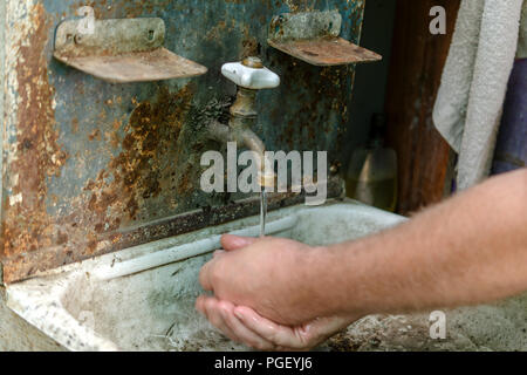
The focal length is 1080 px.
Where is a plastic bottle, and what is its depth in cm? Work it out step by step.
Pixel: (374, 171)
Opposite edges: (372, 205), (375, 114)
Apparent span = sqrt((375 - 372)**2 + (205 - 114)**2) = 91 px
True span ~ 13.5 cm
Depth = focal length * true span / apparent span = 1080 * 13.5 / 91 = 160.2 cm
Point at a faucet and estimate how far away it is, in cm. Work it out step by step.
Pixel: (246, 113)
Opposite edges: (244, 60), (261, 186)
Apparent span = sqrt((261 - 244)**2 + (186 - 60)**2) = 127 px
True span ~ 12.5 cm
Depth = focal length * true span / apparent span = 1080 * 12.5 / 127 = 106.3 cm
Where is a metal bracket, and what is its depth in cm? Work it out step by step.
Pixel: (122, 50)
Opposite edges: (55, 39), (206, 69)
Apparent span = sqrt((206 - 55)**2 + (69 - 39)**2) = 154 px
True span ~ 14.0 cm
Depth = focal length * true span / apparent span = 1080 * 14.0 / 154 = 98.2 cm
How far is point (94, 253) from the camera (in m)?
1.052
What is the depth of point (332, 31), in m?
1.174
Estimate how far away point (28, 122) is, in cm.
96.4
